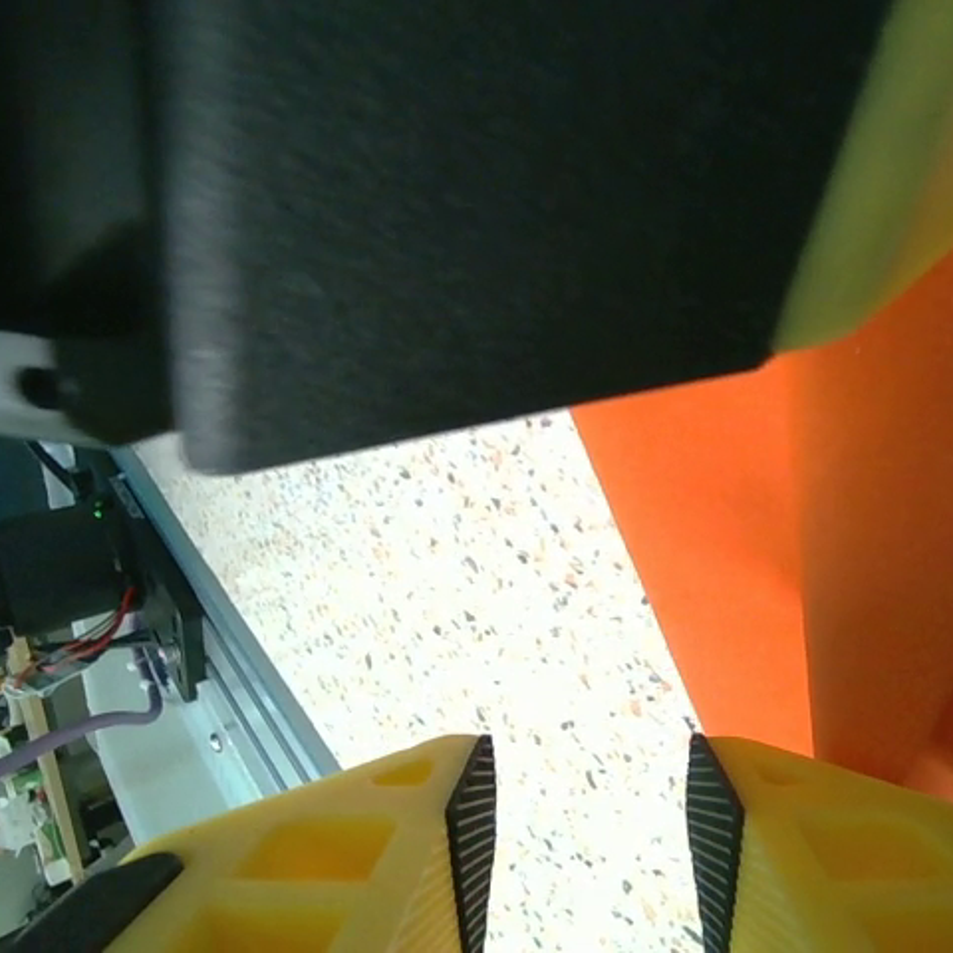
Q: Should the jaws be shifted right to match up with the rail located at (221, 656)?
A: No.
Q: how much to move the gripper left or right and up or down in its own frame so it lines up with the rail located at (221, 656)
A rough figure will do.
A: Left by 17 centimetres, down by 16 centimetres.
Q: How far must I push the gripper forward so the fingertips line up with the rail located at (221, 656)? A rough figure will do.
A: About 22 centimetres.
